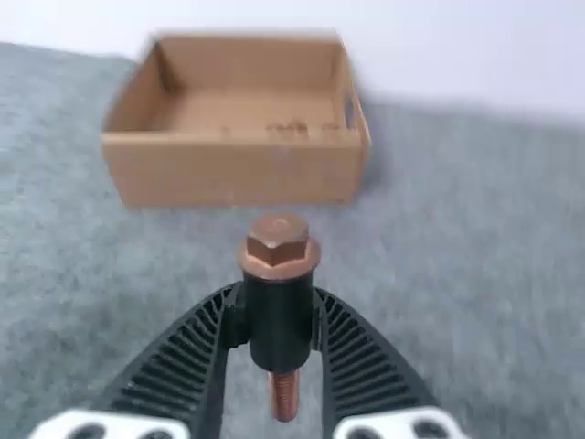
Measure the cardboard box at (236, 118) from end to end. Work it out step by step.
Real size ≈ 19.6 cm
Opposite edges: (106, 121), (363, 116)
Size in pixels = √((363 - 106)² + (121 - 116)²) = 257 px
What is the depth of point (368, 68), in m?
0.459
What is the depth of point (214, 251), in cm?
30.4
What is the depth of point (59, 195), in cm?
33.8
